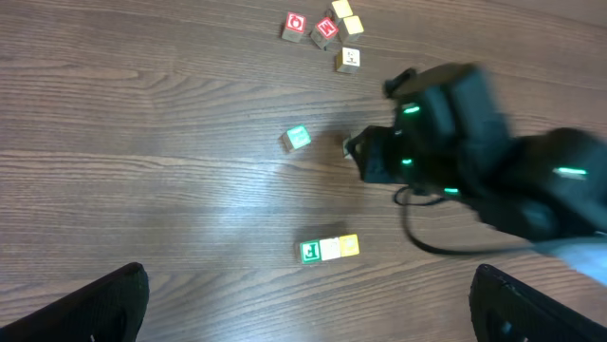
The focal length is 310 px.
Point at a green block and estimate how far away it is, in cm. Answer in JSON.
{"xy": [308, 247], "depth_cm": 44.3}
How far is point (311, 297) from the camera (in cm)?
46.5
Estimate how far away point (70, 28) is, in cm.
41.9
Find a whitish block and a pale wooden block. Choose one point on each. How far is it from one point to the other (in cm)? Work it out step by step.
Whitish block: pixel (351, 25), depth ~ 51.7 cm
Pale wooden block: pixel (325, 29), depth ~ 50.2 cm
Gap in the image plane ~ 4.7 cm
Depth gap = 51.7 - 50.2 = 1.5 cm
Distance = sqrt(gap in the image plane**2 + depth gap**2) = sqrt(4.7**2 + 1.5**2) = 4.9 cm
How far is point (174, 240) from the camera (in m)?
0.420
